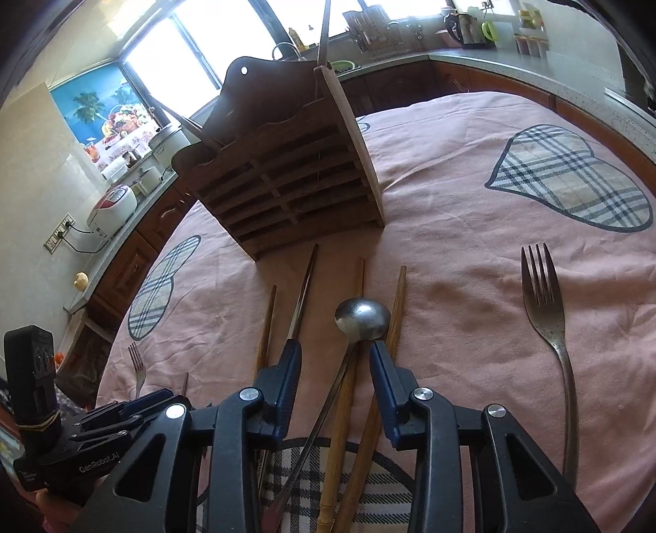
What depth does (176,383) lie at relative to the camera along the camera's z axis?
192mm

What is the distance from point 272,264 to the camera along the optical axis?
238 millimetres

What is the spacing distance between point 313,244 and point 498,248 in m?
0.16

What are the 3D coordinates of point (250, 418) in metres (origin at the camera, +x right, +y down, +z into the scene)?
(-0.028, 0.046, 0.073)

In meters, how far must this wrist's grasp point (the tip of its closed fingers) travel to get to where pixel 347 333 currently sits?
0.02

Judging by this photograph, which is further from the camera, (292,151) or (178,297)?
(178,297)

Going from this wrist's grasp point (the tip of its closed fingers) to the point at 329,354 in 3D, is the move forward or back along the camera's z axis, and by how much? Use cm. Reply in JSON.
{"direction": "forward", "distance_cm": 2.6}

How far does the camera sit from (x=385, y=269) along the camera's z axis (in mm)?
179

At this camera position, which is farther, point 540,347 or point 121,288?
point 121,288

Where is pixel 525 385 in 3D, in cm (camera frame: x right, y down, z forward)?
(9.8, 5.3, 9.2)

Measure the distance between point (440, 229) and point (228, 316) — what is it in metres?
0.20

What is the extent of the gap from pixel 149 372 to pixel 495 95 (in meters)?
0.71

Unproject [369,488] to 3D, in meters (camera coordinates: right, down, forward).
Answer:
(0.019, 0.106, 0.095)

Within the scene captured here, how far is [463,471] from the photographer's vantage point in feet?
0.27

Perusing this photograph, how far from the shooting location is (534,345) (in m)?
0.10

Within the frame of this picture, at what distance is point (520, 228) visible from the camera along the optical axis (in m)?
0.15

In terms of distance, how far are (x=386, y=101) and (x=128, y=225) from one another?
1.40 m

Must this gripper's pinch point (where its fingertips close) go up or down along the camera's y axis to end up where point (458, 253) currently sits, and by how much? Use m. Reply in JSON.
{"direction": "up", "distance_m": 0.056}

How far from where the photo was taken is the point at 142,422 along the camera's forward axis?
0.11 m

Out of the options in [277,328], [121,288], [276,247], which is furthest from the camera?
[121,288]

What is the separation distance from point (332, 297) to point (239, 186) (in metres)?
0.12

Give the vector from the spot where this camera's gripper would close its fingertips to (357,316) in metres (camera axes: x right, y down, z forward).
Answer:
(0.013, -0.016, 0.019)

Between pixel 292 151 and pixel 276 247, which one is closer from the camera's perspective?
pixel 292 151

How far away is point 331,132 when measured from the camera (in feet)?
0.49

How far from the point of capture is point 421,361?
0.420 feet

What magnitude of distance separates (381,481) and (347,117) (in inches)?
8.87

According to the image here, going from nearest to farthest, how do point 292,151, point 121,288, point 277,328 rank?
point 292,151, point 277,328, point 121,288
